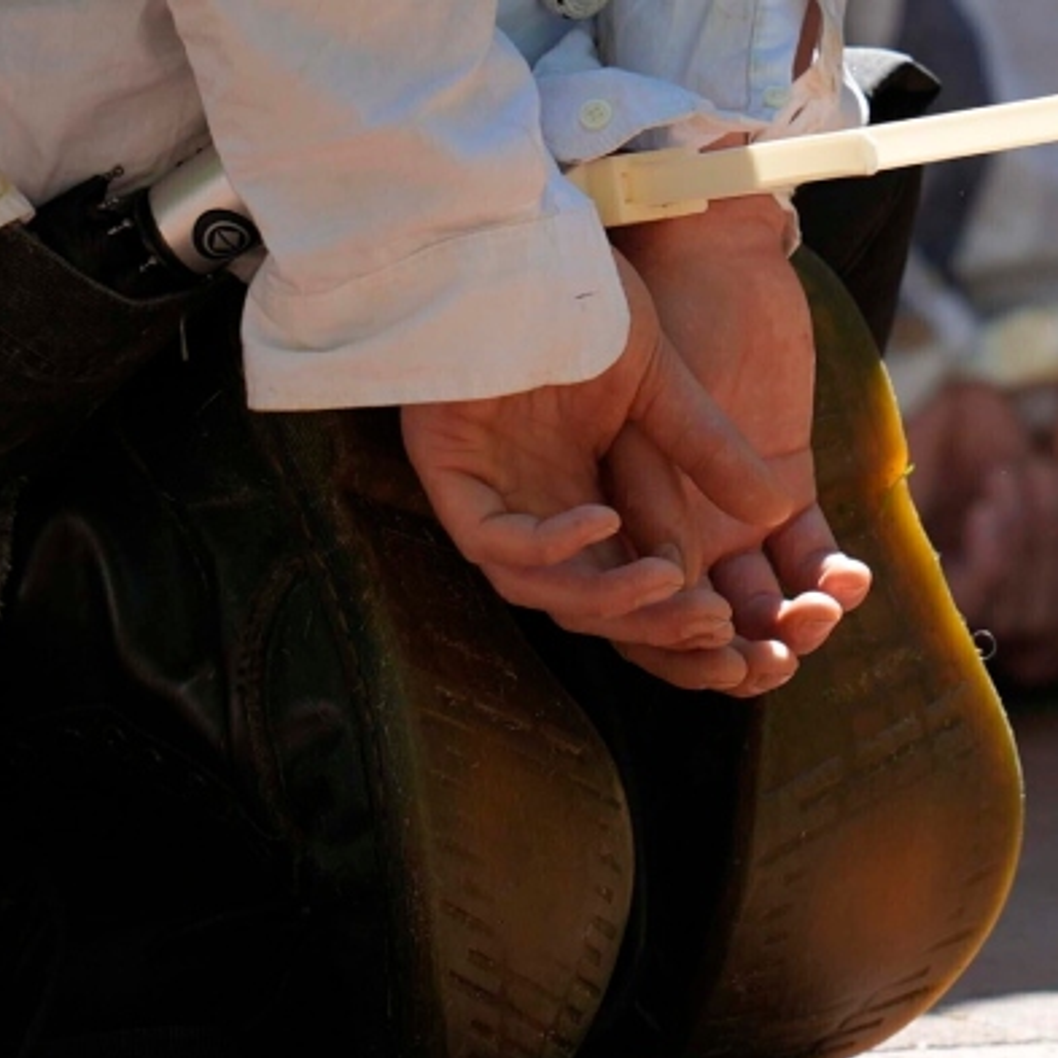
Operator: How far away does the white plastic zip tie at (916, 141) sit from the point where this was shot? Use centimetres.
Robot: 136.5
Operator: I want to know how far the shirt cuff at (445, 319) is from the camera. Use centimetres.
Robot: 131.4
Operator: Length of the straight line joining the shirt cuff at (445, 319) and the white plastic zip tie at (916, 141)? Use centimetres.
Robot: 17.5
